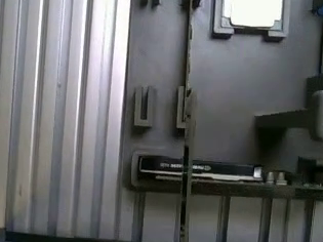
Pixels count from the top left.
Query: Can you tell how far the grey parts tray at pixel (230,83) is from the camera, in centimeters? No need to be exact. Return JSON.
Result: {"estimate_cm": 37}
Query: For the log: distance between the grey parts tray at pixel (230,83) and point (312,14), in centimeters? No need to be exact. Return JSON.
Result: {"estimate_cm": 10}
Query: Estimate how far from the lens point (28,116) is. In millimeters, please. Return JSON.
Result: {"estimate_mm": 368}
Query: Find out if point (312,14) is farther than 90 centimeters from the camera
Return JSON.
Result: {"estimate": false}
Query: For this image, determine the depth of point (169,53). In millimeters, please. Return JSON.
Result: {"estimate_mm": 369}
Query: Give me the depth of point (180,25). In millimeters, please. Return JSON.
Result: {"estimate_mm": 371}
